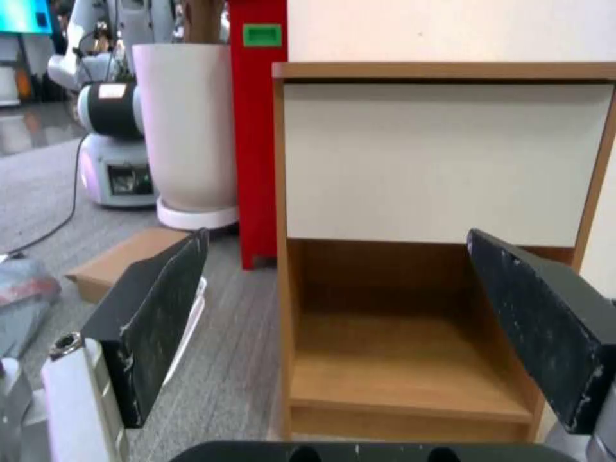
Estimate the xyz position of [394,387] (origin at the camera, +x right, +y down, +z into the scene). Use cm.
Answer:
(14.0, 19.1, 50.8)

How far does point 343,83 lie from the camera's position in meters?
0.348

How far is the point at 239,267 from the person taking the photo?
3.125 ft

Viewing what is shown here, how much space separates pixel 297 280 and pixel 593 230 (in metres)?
0.673

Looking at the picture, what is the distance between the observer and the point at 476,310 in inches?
25.43

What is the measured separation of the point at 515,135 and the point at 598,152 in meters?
0.096

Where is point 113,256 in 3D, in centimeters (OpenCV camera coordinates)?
(-56.0, 5.6, 89.4)

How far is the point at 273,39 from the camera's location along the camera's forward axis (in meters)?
0.774

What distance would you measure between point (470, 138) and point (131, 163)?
1273 millimetres

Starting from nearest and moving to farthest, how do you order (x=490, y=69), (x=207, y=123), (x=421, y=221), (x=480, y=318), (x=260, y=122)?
(x=490, y=69), (x=421, y=221), (x=480, y=318), (x=260, y=122), (x=207, y=123)

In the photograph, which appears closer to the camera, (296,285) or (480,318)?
(296,285)

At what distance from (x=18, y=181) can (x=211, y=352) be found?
1.768 metres

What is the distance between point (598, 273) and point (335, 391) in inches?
26.74

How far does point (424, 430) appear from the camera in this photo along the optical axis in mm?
494

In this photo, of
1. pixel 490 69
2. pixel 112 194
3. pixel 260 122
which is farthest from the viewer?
pixel 112 194

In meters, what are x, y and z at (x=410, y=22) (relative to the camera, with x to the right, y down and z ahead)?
(0.202, -0.310, 0.617)

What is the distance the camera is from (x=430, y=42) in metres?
0.623

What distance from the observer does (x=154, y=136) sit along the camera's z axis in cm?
97.5

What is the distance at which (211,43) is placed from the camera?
104.1 centimetres

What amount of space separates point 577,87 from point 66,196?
1851 millimetres

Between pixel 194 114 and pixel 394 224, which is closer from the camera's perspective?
pixel 394 224

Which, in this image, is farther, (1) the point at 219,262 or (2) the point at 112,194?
(2) the point at 112,194

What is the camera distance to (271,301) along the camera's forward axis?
2.689ft
